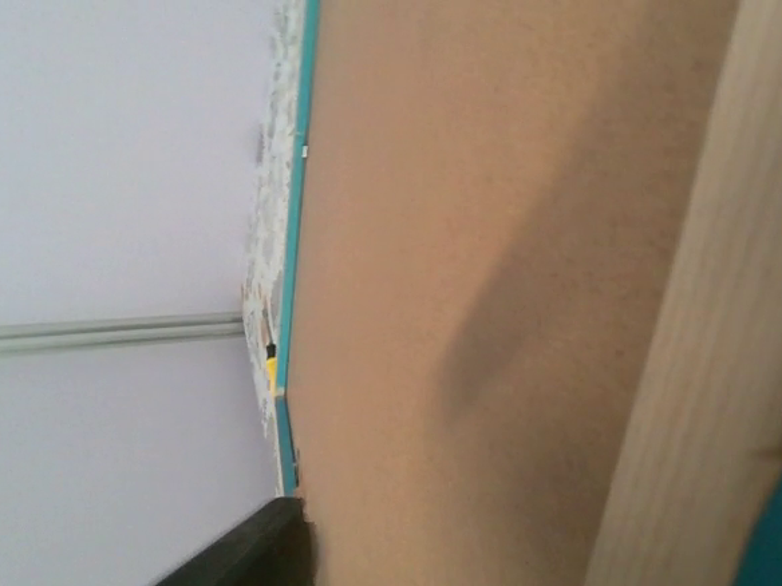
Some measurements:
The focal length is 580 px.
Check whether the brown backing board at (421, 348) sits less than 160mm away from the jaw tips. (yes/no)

Yes.

